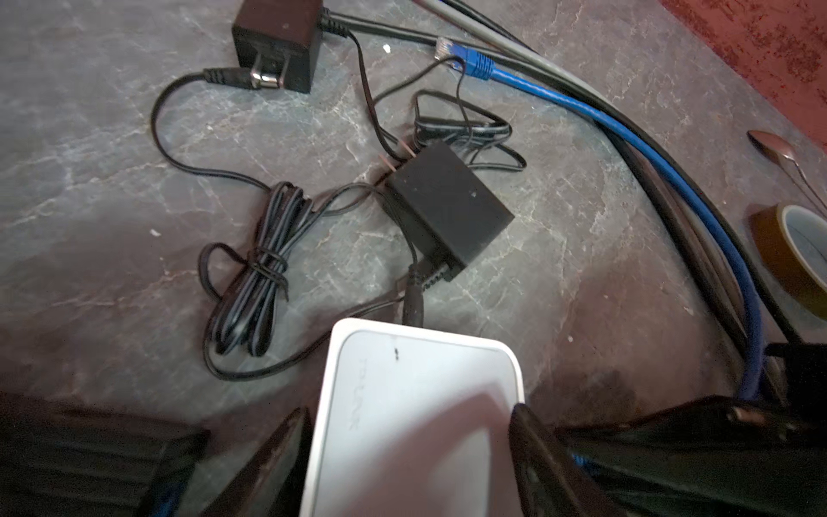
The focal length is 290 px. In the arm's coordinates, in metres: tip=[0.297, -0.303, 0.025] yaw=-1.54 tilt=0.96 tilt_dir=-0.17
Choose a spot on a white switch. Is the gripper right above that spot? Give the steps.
White switch: at (425, 372)
Going straight down, the gripper lands at: (407, 425)
Gap right in the image ≈ 0.004 m
Gap up in the image ≈ 0.015 m
Image right, in the arm's axes = (cos(yaw), sin(yaw)) = (cos(-1.54), sin(-1.54)) = (0.031, -1.000)
Image up, in the arm's axes = (-sin(yaw), cos(yaw)) = (1.000, 0.031)
Move = gap right × image right + gap up × image up = 0.004 × (0.031, -1.000) + 0.015 × (1.000, 0.031) = (0.015, -0.004) m
Goal = tip + move = (0.297, -0.303) + (0.015, -0.004) = (0.312, -0.307) m
Distance to move = √(0.015² + (-0.004)²) = 0.016 m
Lined up (within 0.02 m)? 0.016 < 0.02, so yes
